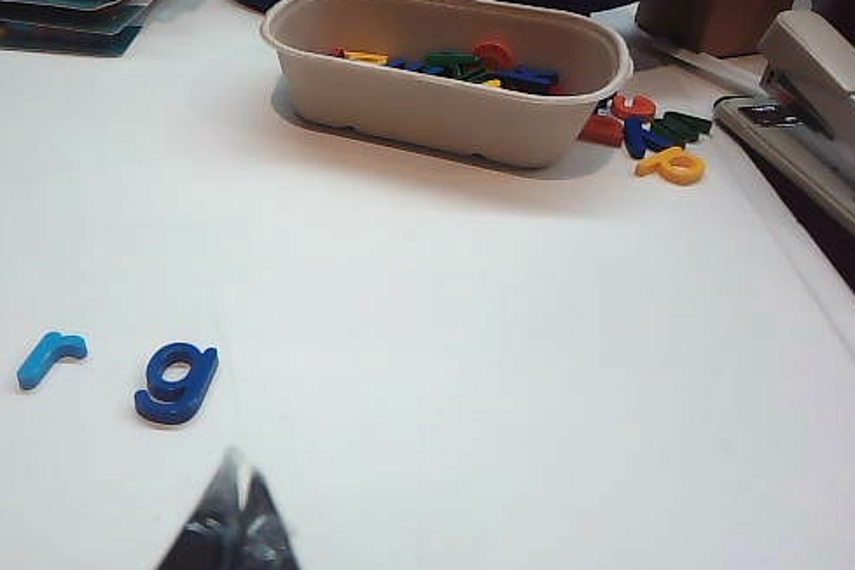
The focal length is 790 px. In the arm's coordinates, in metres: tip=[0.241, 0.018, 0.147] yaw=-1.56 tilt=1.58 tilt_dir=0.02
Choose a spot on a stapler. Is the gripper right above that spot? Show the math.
Stapler: pixel (812, 72)
Going straight down, the gripper lands: below the picture
Error right in the picture ≈ 0.243 m
Error up in the picture ≈ 0.302 m
Picture right, in the arm's axes = (cos(yaw), sin(yaw)) = (cos(-1.56), sin(-1.56)) = (0.011, -1.000)
Picture up, in the arm's axes = (-sin(yaw), cos(yaw)) = (1.000, 0.011)
Move = error right · picture right + error up · picture up = 0.243 · (0.011, -1.000) + 0.302 · (1.000, 0.011) = (0.305, -0.240) m
Target = tip + move = (0.241, 0.018) + (0.305, -0.240) = (0.546, -0.222) m
Length of the move = √(0.305² + (-0.240)²) = 0.388 m
Lined up (within 0.02 m)? 0.388 ≥ 0.02, so no
